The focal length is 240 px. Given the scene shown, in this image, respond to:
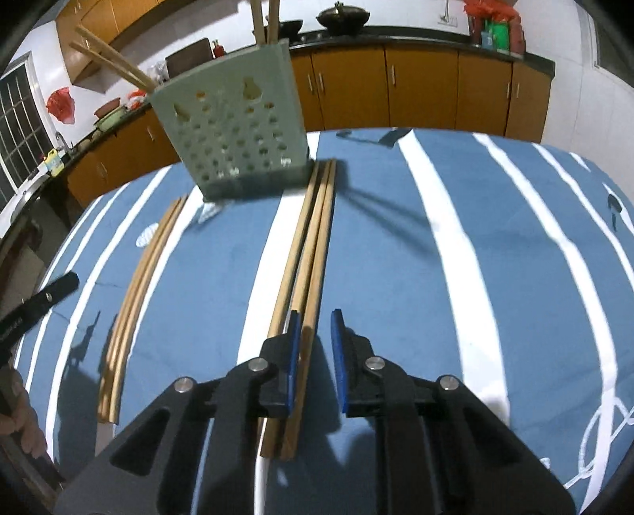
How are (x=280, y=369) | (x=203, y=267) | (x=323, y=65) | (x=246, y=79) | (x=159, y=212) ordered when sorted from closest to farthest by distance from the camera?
(x=280, y=369) < (x=246, y=79) < (x=203, y=267) < (x=159, y=212) < (x=323, y=65)

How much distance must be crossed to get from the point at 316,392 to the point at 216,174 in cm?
22.0

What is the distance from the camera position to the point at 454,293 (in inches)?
5.46

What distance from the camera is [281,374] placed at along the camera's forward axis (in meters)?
0.077

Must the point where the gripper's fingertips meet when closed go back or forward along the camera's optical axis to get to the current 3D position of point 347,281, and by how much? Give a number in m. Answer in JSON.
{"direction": "forward", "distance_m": 0.031}

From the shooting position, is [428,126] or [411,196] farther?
[428,126]

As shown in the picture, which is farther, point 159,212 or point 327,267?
point 159,212

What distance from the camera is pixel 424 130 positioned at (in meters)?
0.294

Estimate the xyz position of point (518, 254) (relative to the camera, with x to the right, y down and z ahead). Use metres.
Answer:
(0.163, -0.003, 0.145)

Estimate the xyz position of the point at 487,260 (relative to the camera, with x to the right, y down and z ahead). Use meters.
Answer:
(0.128, 0.002, 0.148)

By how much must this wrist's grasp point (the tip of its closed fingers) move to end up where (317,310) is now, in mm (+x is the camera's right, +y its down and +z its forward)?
(0, -4, 20)

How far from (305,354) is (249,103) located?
0.193 metres

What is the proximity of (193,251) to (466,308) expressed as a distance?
0.227 meters

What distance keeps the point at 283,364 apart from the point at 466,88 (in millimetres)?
1557

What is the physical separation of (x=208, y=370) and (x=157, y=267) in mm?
129

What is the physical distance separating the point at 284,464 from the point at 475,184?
0.933 ft

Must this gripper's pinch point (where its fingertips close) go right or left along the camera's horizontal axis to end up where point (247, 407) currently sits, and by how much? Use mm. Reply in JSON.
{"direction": "left", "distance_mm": 21}

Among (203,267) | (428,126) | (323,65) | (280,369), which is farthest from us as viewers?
(428,126)

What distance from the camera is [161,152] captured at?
1384mm

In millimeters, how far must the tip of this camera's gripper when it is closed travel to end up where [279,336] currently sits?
34

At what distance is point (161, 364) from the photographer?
0.140m

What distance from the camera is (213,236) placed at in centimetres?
21.6

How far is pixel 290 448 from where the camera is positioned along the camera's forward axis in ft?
0.313

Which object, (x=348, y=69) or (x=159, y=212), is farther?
(x=348, y=69)

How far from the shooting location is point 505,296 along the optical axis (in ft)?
0.419

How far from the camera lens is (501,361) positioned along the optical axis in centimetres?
10.3

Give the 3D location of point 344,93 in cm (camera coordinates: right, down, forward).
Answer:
(16.0, -88.8, 108.6)
